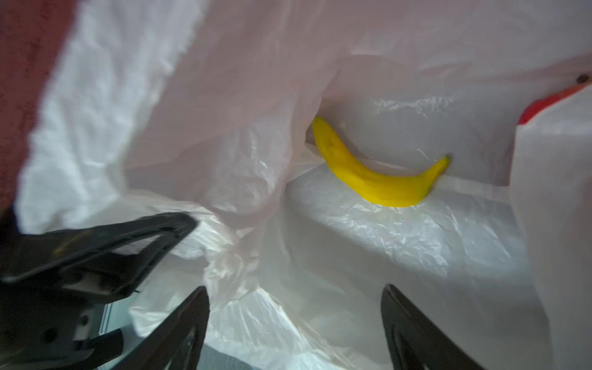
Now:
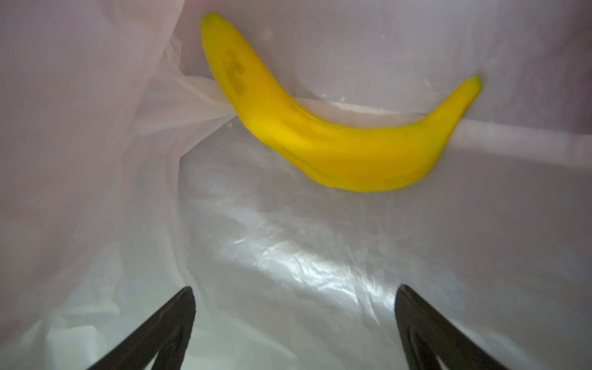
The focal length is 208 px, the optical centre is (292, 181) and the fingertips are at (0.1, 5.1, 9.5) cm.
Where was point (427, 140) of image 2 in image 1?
[422, 184]
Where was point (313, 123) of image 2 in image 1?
[366, 171]
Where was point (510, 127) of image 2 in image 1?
[466, 180]
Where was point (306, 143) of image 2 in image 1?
[362, 181]
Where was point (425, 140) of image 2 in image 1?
[421, 184]
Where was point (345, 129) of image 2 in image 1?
[382, 175]
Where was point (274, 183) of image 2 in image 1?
[341, 201]
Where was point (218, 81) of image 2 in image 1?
[318, 147]
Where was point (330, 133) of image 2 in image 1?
[375, 177]
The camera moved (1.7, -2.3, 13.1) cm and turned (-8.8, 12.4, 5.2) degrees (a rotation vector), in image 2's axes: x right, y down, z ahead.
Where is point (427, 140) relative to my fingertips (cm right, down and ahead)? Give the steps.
Match in image 1: (422, 184)
Lens distortion: small
Without the rotation = (422, 184) rotated by (8.8, -12.4, -5.2) degrees = (366, 144)
Disparity in x = 366 − 427 = -61 px
Pixels from centre = 366 − 292 = 74 px
Depth = (focal length × move right − pixels from centre × move ahead) ÷ disparity = (208 × 1.7 − 74 × 13.1) ÷ (-61) = (353.6 − 969.4) ÷ (-61) = -615.8 ÷ (-61) = 10.1 cm
Right of the camera = (x − centre x) × depth ÷ focal length = (427 − 292) × 10.1 ÷ 208 = 6.6 cm
Down from the camera = (y − centre y) × depth ÷ focal length = (140 − 181) × 10.1 ÷ 208 = -2.0 cm
From the fingertips = (right, down, depth) − fingertips = (6.6, -2.0, 10.1) − (0.1, 5.1, 9.5) = (6.5, -7.1, 0.6) cm
Would closing now pinch that exact spot? no
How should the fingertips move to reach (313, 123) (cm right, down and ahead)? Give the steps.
Match in image 1: (366, 171)
Lens distortion: small, but non-square pixels can throw off triangulation
Estimated depth ≈ 11.4 cm
Right of the camera ≈ 1.1 cm
Down from the camera ≈ -3.0 cm
From the fingertips = (right, down, depth) − fingertips = (1.1, -3.0, 11.4) − (0.1, 5.1, 9.5) = (1.0, -8.1, 1.9) cm
Would closing now pinch that exact spot? no
